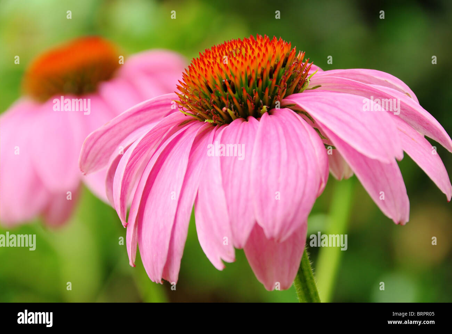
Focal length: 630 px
Input: real length of the coneflower center cone located at (x=241, y=79)?
Output: 3.5 cm
Input: Roughly how far is the flower stem located at (x=306, y=282) from the coneflower center cone located at (x=241, y=79) in the actual scene?
Output: 5.3 cm
Input: Which is closer to the camera if you compare the flower stem located at (x=306, y=282) and the blurred green stem located at (x=334, y=228)?
Output: the flower stem
